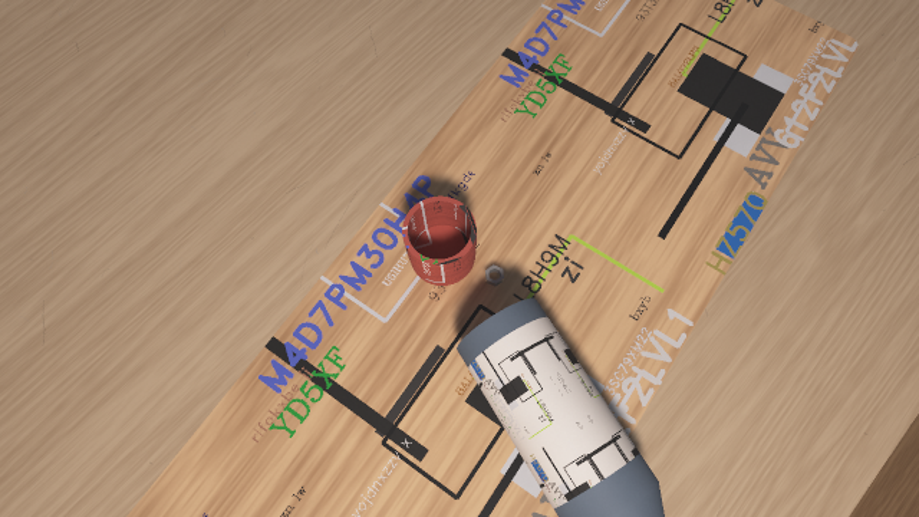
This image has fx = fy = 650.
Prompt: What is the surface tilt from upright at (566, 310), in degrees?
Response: 90

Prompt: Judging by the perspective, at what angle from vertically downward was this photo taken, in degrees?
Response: 21

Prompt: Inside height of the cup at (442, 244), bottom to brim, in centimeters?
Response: 4.0

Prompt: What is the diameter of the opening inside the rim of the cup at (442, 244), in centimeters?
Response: 4.3

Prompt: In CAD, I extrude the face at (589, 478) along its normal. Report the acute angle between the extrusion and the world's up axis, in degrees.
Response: 15

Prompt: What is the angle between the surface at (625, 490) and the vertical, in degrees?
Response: 79

